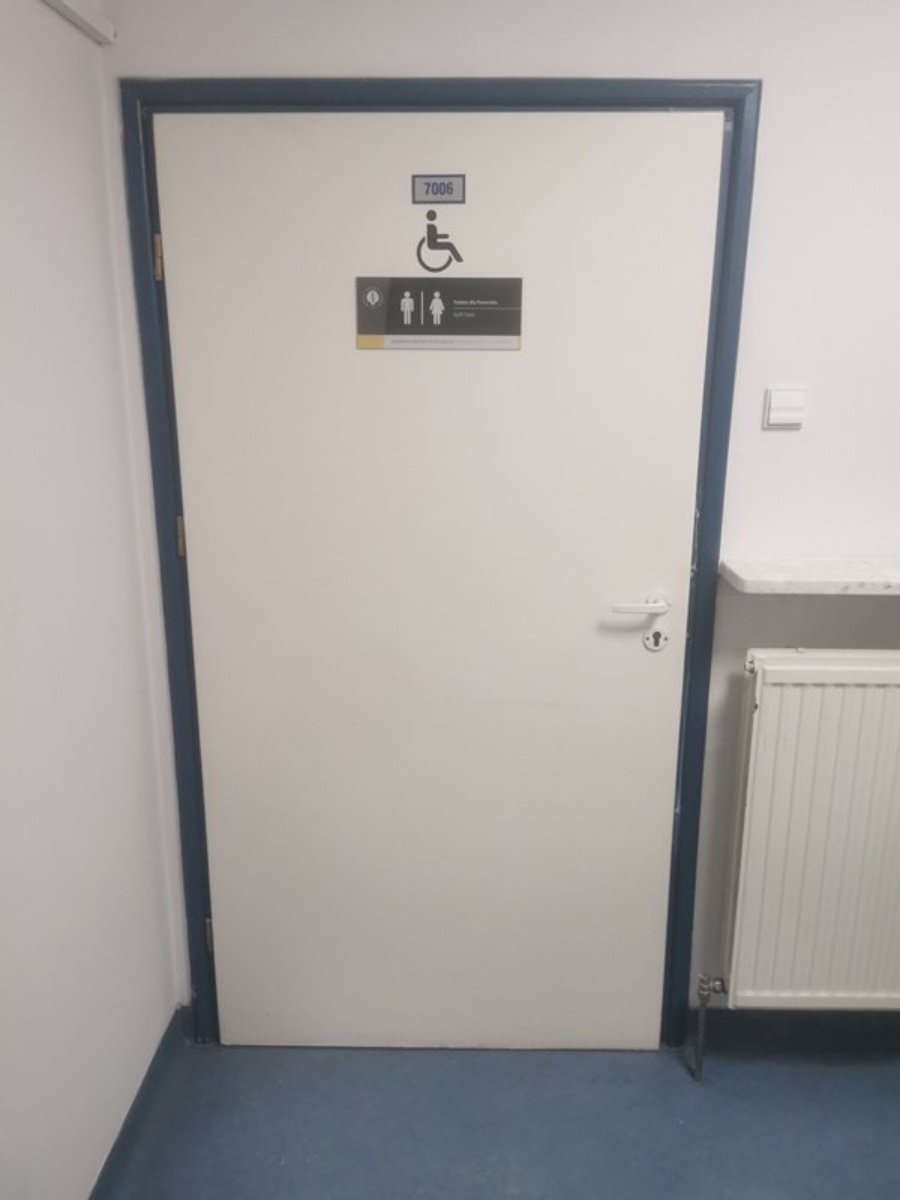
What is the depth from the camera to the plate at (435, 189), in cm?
174.6
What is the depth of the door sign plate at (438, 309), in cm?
180.3
